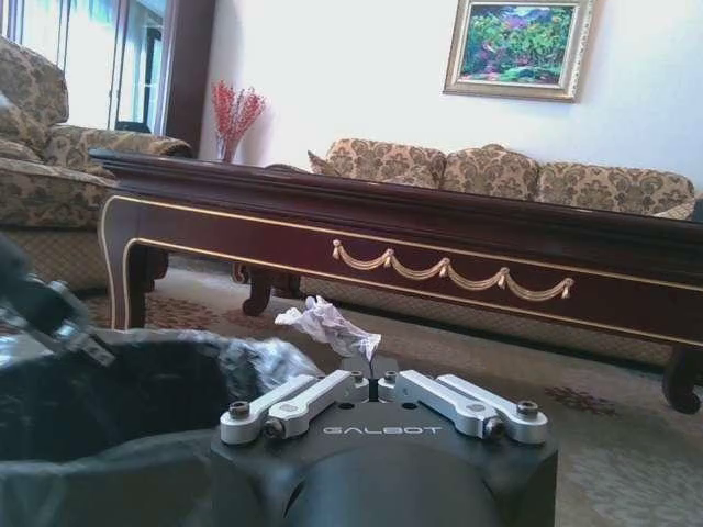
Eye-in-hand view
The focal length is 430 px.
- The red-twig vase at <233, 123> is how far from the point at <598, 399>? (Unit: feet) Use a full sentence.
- Measured in 3D, the distance from the point at <598, 399> to the red-twig vase at <233, 123> is 9.1 ft.
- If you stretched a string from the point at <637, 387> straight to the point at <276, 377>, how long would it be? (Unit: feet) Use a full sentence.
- The actual distance between the point at <637, 387> and the point at <276, 377> is close to 5.5 ft.
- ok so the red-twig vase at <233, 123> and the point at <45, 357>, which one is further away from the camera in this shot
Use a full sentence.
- From the camera's viewpoint, the farther of the red-twig vase at <233, 123> and the point at <45, 357> is the red-twig vase at <233, 123>.
